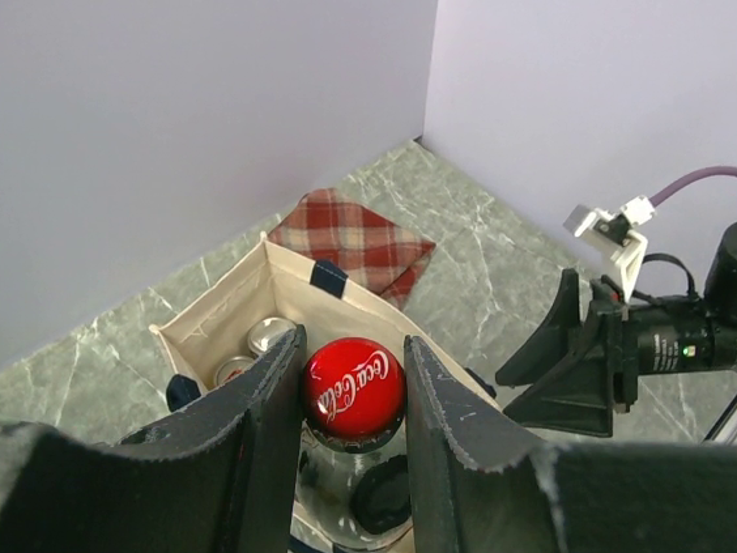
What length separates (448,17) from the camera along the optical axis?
83.9 centimetres

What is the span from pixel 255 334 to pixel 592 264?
1.887ft

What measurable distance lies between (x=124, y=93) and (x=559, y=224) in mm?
693

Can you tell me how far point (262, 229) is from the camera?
0.878m

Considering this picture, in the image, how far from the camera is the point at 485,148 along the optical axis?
932mm

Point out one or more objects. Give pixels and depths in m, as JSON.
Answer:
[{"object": "bag", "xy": [225, 309], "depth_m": 0.509}, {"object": "cap", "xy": [352, 385], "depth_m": 0.101}]

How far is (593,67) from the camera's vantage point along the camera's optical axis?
2.272 ft

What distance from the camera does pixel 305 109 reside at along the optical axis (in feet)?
2.616

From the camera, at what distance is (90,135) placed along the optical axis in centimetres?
60.1

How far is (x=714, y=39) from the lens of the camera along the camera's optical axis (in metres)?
0.568

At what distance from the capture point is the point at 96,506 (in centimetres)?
3.1

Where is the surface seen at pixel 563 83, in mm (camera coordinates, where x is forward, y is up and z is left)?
(740, 282, -285)

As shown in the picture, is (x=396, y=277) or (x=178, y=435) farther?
(x=396, y=277)

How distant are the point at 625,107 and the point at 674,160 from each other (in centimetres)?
9.7

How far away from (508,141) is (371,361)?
0.838 m

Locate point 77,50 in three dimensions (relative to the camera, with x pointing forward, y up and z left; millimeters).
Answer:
(537, 236, 303)

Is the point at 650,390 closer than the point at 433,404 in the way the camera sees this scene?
No

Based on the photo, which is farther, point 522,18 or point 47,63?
point 522,18
